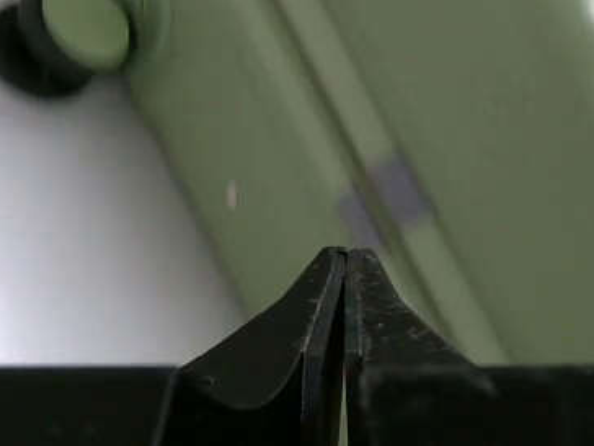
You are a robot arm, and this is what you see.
pixel (322, 62) camera range	290 millimeters
camera depth of pixel (204, 316)	347 millimeters
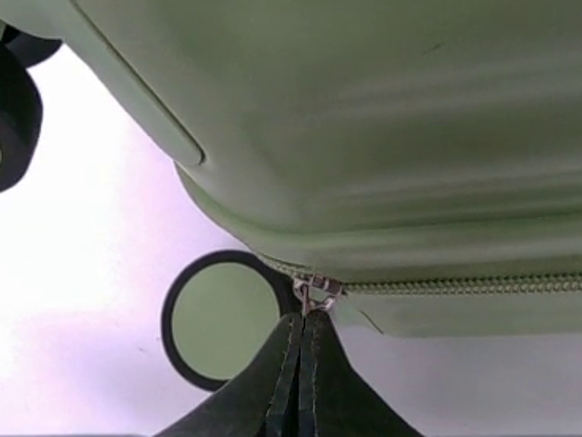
pixel (219, 412) camera range	88 millimeters
camera depth of pixel (408, 24)	93 millimeters
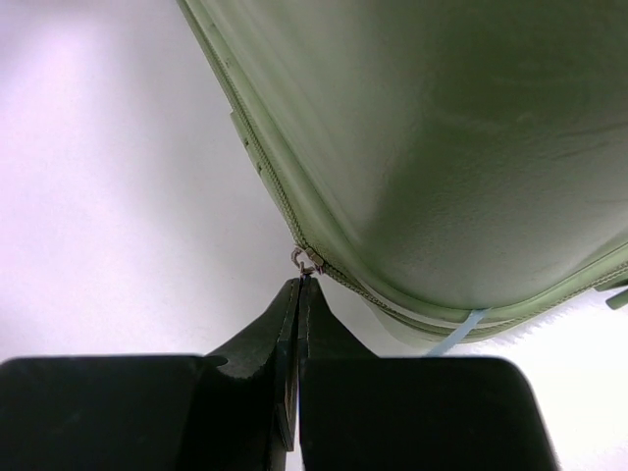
pixel (278, 279) camera range	264 millimeters
camera depth of pixel (16, 288)	294 millimeters
